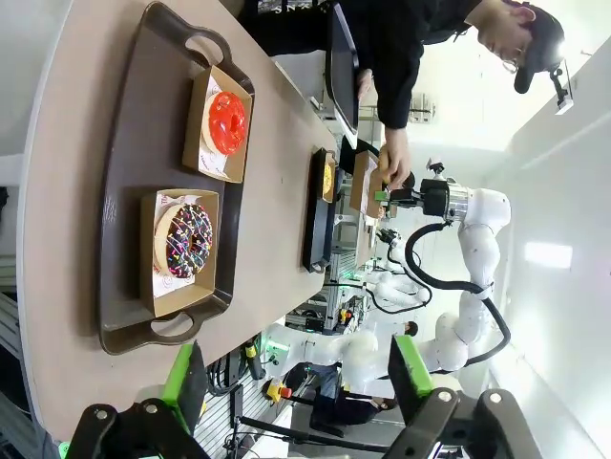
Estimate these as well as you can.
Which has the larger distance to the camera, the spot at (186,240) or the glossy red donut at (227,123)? The glossy red donut.
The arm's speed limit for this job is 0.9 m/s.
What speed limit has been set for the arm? 0.9 m/s
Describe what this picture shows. A sideways wrist-camera view shows two donuts in small cardboard boxes on a dark tray on a table, with white robot arms and a person in a cap nearby.
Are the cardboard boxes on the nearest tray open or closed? They are open, with the food inside visible.
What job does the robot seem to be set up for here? Handling boxed donuts on a tray
